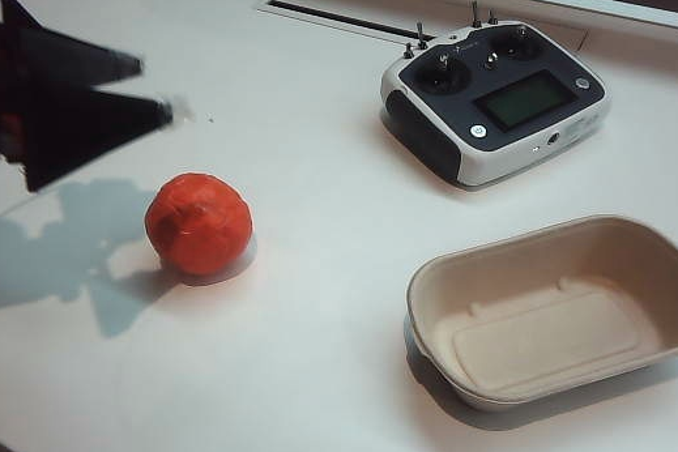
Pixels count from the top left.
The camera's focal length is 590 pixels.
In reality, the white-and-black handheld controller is 16.7 centimetres wide.
